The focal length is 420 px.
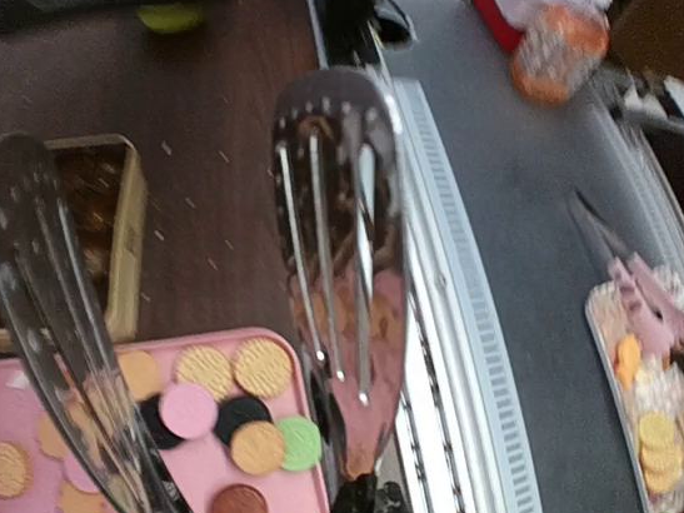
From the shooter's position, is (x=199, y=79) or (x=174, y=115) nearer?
(x=174, y=115)

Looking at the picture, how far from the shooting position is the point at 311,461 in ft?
0.978

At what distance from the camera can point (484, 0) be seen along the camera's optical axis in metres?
0.610

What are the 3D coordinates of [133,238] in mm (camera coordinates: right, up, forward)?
(-185, 18, 343)

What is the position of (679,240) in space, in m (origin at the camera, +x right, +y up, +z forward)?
(0.529, 0.034, 0.515)

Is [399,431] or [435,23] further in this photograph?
[435,23]

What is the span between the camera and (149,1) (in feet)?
0.395

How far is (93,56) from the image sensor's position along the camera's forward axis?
0.459m

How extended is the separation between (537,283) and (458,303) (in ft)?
0.341

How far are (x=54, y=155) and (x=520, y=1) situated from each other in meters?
0.632

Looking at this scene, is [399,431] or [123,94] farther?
[123,94]

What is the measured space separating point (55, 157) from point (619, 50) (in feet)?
9.989

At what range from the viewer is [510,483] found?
12.91 inches

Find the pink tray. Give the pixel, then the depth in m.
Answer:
(4, 402), 0.277 m

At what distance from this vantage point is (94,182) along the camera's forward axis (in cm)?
33.0

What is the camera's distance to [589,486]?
33.4 cm

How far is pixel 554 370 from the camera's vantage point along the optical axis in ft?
1.258

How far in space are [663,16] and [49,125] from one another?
2937 millimetres
